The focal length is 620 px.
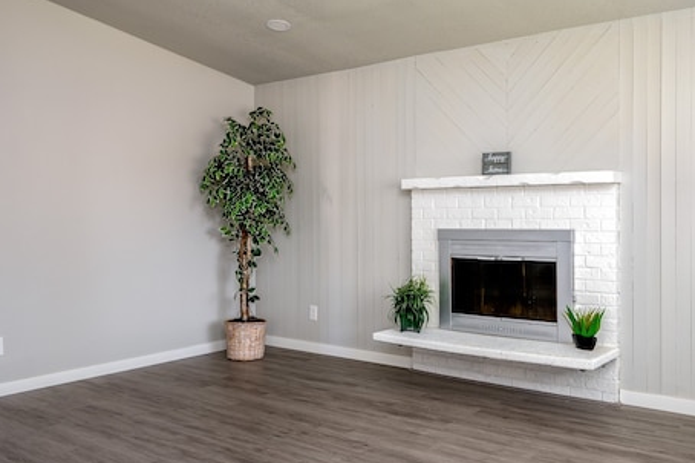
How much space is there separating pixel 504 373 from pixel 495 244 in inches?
34.4

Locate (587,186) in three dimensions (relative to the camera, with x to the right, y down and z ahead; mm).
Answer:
(1480, -279, 3808)

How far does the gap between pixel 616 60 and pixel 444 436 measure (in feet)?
8.00

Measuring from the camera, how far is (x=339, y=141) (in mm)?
5194

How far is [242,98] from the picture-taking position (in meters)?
5.69

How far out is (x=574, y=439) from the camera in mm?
3148

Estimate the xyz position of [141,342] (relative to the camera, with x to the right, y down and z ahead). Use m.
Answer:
(-1.61, 0.87, 4.90)

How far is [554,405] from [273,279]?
2.77m

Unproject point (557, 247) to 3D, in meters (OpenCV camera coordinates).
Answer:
(1.34, 0.10, 3.94)

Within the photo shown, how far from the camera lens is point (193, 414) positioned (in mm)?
3614

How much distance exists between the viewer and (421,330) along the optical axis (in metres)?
4.34

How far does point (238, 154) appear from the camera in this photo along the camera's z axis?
513 cm

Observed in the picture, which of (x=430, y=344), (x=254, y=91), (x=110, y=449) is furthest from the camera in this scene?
(x=254, y=91)

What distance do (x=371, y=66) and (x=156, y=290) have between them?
2.48m

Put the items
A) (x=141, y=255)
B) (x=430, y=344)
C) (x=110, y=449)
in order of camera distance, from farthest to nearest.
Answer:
(x=141, y=255) > (x=430, y=344) > (x=110, y=449)

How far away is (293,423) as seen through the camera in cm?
342

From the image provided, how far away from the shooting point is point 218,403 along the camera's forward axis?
3821mm

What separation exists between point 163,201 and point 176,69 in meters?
1.10

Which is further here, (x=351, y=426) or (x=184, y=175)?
(x=184, y=175)

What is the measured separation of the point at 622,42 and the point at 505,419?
7.67 ft

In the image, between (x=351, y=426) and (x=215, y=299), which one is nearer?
(x=351, y=426)

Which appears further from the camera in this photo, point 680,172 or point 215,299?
point 215,299

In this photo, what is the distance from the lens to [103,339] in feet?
15.2
